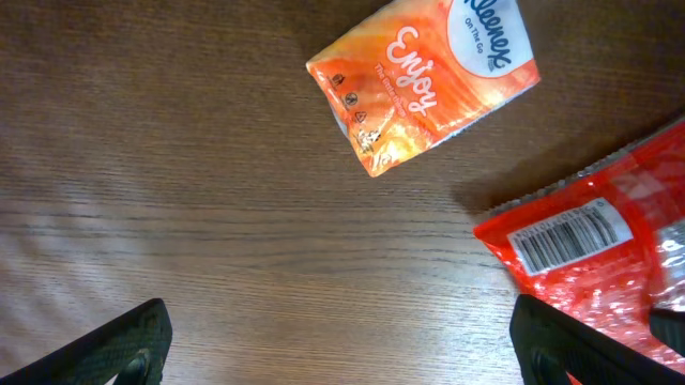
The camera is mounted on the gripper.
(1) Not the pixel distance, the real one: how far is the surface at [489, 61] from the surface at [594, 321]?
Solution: They're about 137 mm apart.
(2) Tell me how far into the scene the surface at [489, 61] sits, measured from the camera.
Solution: 126 mm.
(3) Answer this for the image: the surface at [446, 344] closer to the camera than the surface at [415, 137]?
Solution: no
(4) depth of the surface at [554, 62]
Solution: The depth is 150 mm.
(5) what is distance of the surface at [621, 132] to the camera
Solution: I'd estimate 161 mm.
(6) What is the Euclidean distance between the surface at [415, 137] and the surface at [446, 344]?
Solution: Somewhere around 136 mm.
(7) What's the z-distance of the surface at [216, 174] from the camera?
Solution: Its depth is about 169 mm.
